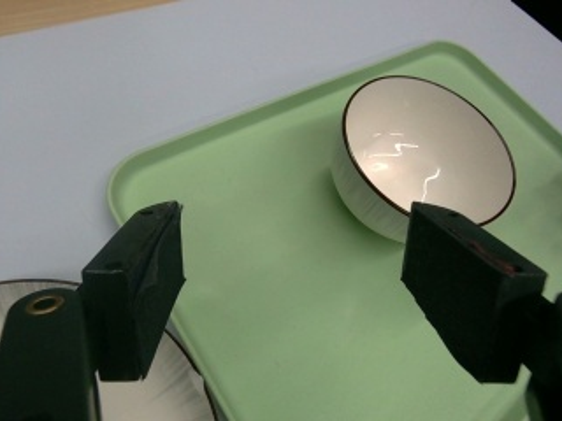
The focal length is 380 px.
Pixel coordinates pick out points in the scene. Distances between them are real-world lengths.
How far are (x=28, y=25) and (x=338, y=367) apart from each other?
34.0 centimetres

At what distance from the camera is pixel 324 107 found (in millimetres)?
324

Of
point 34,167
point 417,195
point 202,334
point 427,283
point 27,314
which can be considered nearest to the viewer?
point 27,314

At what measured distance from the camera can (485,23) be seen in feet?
1.491

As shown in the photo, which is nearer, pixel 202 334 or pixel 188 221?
pixel 202 334

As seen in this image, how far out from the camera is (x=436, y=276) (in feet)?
0.295

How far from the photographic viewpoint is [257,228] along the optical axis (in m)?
0.255

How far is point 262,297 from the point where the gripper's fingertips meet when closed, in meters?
0.130

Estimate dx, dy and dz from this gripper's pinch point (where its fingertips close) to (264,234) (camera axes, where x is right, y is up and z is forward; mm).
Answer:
(-14, -8, 140)

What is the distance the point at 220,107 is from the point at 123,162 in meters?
0.093

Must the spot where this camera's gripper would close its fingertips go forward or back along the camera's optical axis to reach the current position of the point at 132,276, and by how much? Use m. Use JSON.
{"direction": "back", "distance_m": 0.046}

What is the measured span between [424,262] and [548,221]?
0.977ft

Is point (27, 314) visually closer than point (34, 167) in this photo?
Yes

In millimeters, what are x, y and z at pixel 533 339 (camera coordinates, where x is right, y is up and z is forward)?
(45, -23, 71)

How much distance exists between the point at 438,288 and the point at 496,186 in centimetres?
18.9

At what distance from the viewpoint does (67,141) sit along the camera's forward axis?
251 mm

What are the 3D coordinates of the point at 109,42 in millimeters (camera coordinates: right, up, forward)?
(-140, 137, 302)

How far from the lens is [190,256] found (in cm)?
23.4

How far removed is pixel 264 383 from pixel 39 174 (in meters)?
0.190

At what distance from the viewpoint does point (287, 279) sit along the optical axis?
24.4 centimetres

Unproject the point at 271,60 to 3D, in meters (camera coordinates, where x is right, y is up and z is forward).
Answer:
(-0.009, 0.133, 0.338)

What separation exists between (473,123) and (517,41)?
26.7 cm

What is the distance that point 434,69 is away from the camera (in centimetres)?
38.6

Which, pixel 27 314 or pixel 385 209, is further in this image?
pixel 385 209

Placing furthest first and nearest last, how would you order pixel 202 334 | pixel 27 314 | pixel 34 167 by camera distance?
1. pixel 34 167
2. pixel 202 334
3. pixel 27 314

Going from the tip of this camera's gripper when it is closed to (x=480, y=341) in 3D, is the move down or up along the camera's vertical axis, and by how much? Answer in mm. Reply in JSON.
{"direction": "down", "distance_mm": 18}

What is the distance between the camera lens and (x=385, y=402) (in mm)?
224
